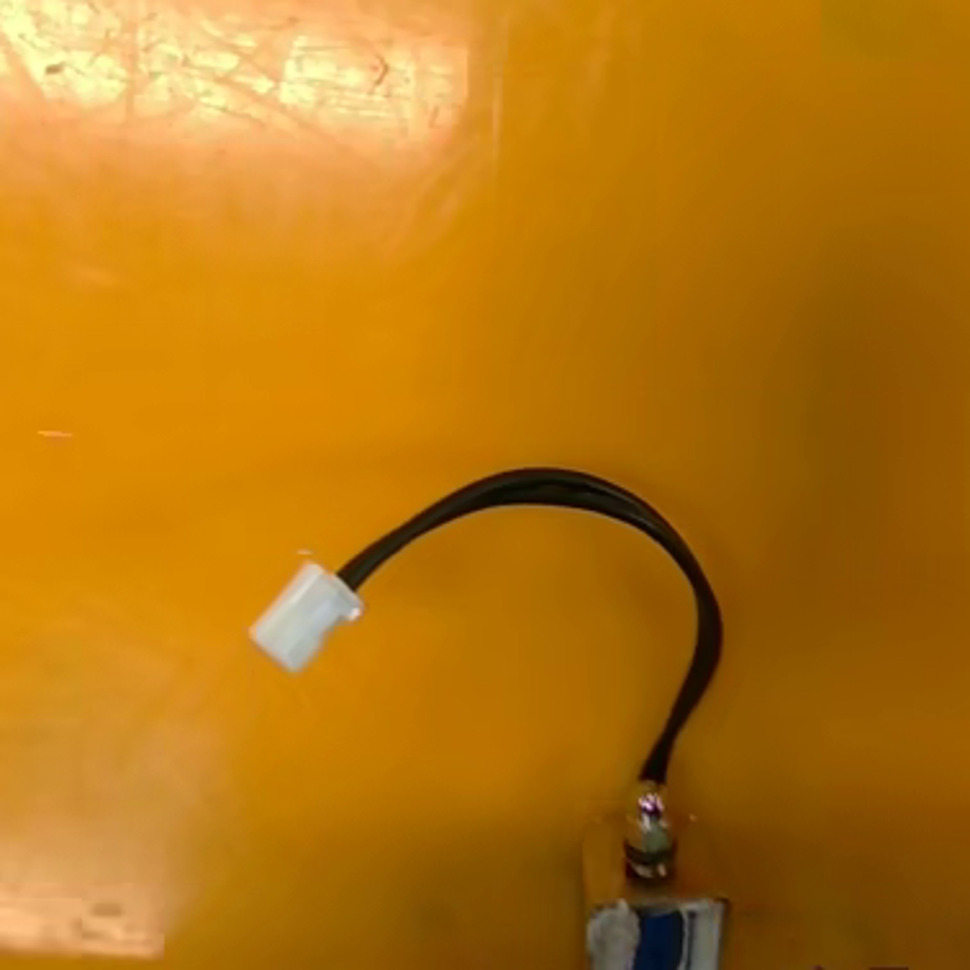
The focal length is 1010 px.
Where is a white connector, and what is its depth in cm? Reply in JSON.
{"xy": [301, 619], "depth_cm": 10.6}
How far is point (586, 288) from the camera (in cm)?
10.1
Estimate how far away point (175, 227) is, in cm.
9.6
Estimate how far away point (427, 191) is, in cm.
9.6
